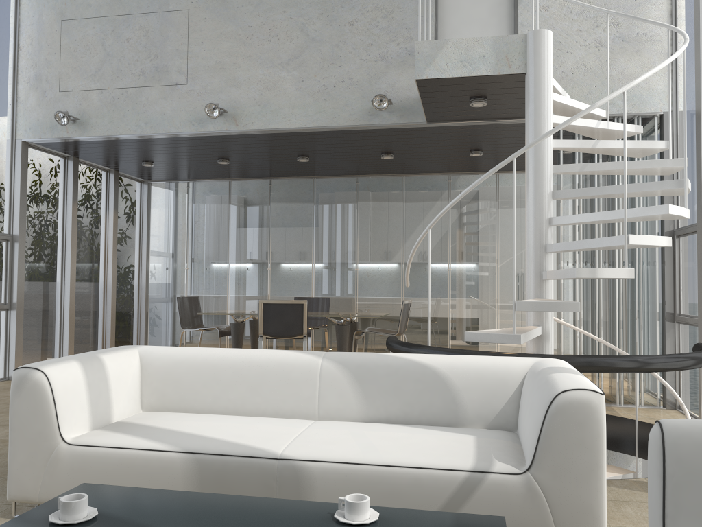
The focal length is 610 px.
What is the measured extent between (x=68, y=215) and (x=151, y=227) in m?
1.87

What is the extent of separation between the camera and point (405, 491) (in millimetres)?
2415

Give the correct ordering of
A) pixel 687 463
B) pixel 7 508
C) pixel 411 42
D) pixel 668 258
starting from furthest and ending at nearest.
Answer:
pixel 411 42, pixel 668 258, pixel 7 508, pixel 687 463

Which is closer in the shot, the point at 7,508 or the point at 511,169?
the point at 7,508

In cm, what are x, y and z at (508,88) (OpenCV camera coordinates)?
(128, -142, 494)

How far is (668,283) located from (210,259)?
6.30 metres

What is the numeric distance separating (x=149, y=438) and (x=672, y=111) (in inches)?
206

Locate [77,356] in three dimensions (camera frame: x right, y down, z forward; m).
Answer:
(-1.39, 0.47, 3.10)

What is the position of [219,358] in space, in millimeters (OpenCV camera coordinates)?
(-730, 528, 3382)

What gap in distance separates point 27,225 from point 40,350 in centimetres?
151

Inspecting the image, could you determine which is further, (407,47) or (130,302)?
(130,302)

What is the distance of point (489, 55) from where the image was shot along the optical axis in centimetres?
465

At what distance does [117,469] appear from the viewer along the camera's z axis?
8.72 ft

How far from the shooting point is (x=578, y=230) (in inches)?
229

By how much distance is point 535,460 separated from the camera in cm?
234

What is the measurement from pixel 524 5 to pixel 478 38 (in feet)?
5.08

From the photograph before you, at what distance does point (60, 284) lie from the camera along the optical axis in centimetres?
768

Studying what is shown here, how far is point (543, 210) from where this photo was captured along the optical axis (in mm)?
4476

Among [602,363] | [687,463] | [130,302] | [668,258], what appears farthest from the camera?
[130,302]

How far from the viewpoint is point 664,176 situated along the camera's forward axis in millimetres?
5541

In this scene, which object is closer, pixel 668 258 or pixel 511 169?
pixel 668 258

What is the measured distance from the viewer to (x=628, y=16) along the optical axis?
16.6 feet

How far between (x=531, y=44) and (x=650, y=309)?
2771 millimetres
